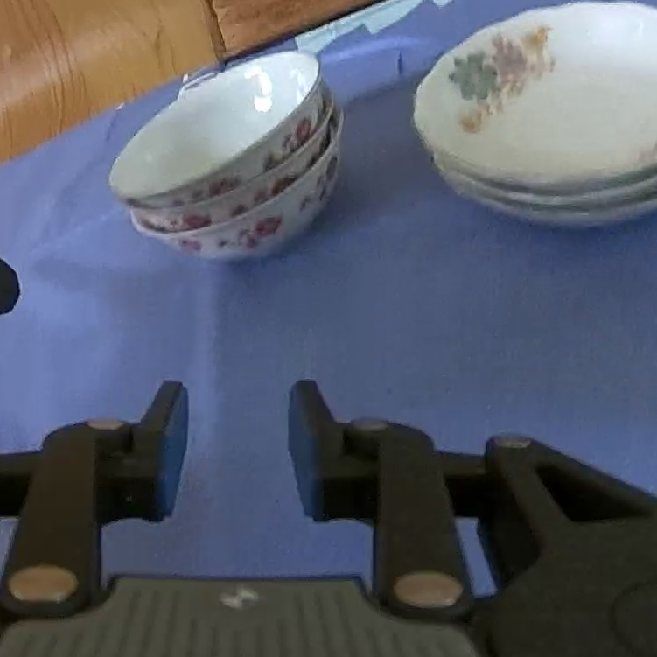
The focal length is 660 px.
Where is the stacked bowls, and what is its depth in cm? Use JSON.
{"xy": [232, 171], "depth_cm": 21.2}
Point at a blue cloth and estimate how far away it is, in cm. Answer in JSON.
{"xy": [516, 381], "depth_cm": 15.4}
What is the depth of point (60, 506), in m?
0.07
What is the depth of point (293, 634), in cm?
5.0
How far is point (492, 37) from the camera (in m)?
0.23
